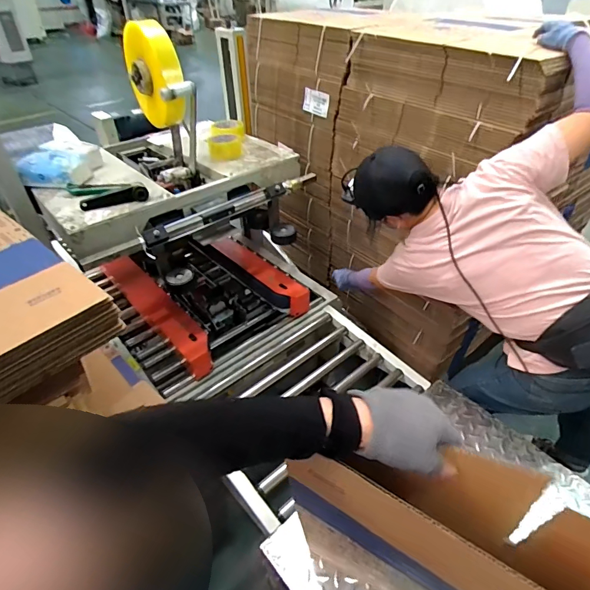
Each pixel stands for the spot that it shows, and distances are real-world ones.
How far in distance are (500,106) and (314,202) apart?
81.3 cm

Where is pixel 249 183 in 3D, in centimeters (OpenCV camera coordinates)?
(-13.1, -32.4, 116.1)

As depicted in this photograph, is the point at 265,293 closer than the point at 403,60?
No

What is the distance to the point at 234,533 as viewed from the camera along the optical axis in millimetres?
1331

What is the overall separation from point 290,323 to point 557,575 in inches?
38.80

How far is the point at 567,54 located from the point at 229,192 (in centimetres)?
89.3

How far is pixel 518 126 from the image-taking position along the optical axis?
3.184 feet

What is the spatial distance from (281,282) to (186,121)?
54.8 cm

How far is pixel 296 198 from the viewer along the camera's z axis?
166.0cm

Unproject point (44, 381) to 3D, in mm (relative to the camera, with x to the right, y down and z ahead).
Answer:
(-340, 117, 543)

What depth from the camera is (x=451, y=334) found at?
1.384 metres

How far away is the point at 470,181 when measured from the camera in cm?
92.8

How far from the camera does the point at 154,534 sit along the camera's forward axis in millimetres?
656

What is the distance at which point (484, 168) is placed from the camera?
926mm

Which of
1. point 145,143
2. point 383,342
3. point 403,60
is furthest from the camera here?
point 383,342

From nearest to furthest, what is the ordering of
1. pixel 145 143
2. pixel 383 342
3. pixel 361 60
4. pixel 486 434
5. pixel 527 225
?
pixel 527 225 < pixel 486 434 < pixel 361 60 < pixel 145 143 < pixel 383 342

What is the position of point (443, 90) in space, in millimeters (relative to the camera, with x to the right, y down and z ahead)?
(401, -552, 1084)

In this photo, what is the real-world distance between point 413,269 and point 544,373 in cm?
37.8

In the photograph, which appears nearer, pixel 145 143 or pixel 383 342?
pixel 145 143

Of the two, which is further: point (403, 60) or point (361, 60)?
point (361, 60)

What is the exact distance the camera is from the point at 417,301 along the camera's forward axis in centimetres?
140.3

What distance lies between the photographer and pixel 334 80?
137.3 centimetres

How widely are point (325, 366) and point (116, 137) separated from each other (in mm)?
1087
